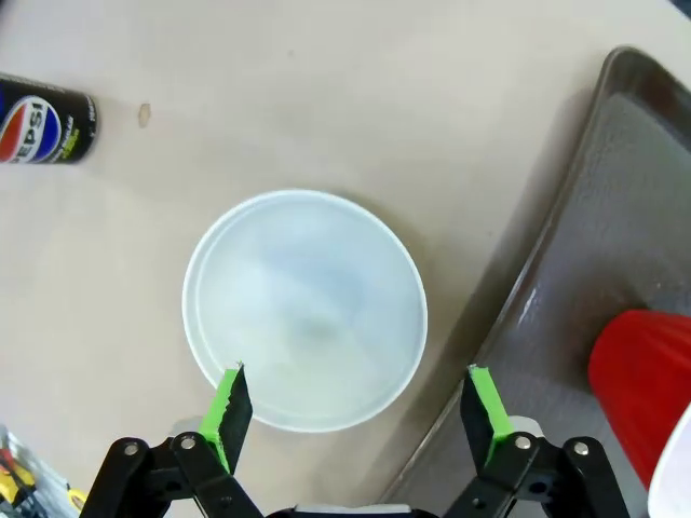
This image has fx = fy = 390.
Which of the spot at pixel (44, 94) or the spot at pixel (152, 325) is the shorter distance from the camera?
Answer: spot at pixel (44, 94)
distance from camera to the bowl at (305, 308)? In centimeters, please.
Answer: 21.8
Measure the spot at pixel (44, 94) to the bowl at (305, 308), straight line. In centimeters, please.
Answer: 19.7
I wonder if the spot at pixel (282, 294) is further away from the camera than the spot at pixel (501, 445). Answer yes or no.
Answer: yes
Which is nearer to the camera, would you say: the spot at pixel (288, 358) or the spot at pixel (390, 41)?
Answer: spot at pixel (390, 41)
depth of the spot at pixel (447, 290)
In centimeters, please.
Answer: 20.8
